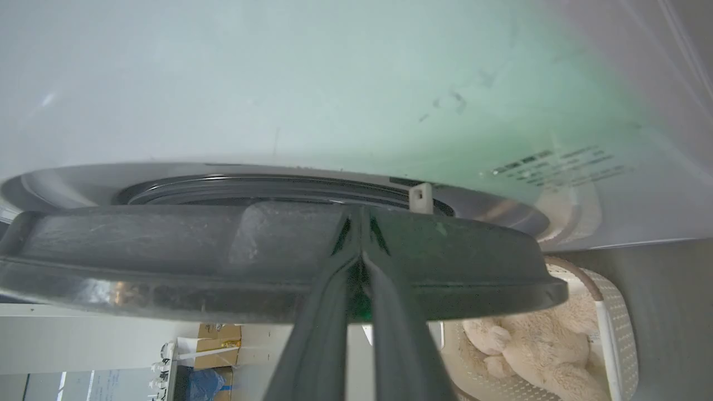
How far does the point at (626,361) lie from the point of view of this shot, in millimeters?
around 302 millimeters
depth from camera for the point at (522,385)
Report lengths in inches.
around 17.4 inches
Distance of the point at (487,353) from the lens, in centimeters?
around 49.4 centimeters
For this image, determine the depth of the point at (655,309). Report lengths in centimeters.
around 37.2 centimeters
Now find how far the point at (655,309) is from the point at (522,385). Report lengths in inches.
around 9.0 inches
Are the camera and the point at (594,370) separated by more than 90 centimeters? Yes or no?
no
